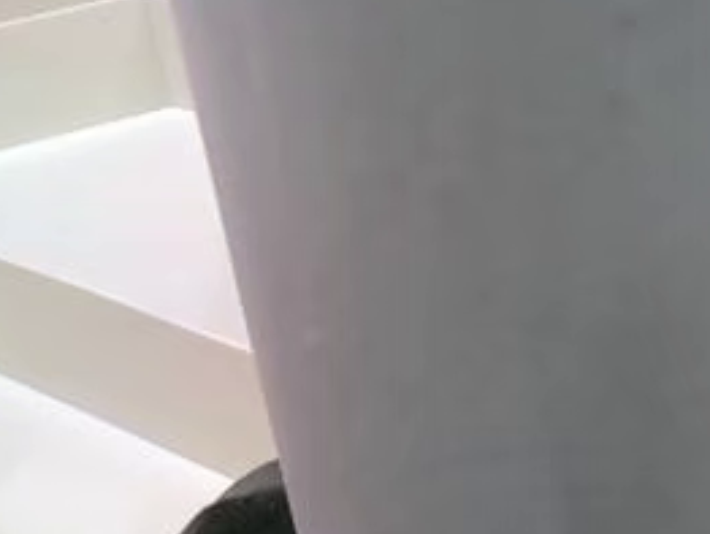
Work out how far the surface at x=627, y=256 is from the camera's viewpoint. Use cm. 5.1
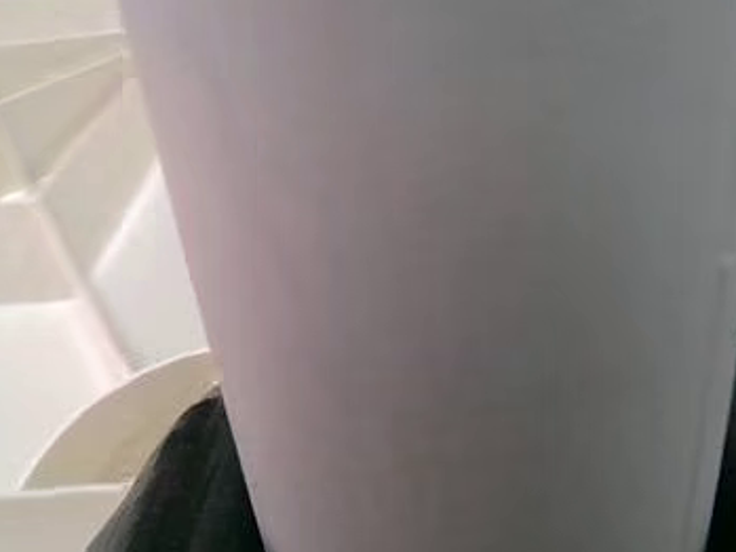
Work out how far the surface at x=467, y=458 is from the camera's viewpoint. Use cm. 5.3
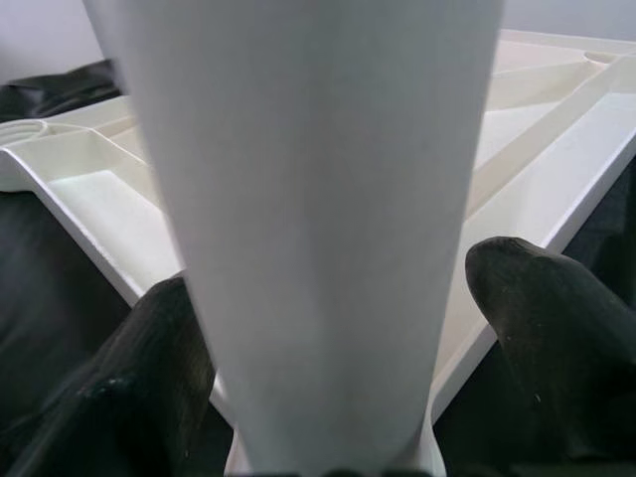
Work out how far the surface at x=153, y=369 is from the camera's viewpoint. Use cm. 6.2
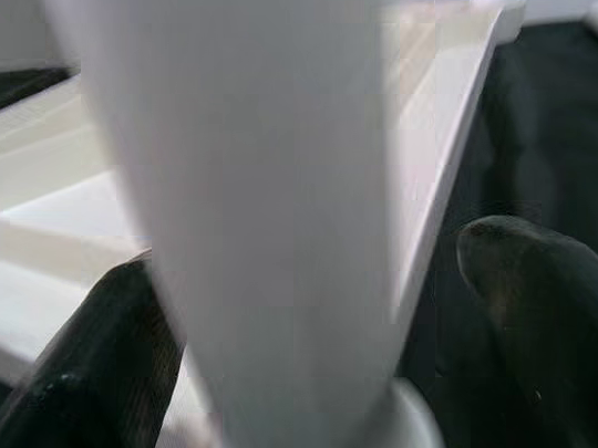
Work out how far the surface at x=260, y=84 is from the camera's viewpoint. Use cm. 6.0
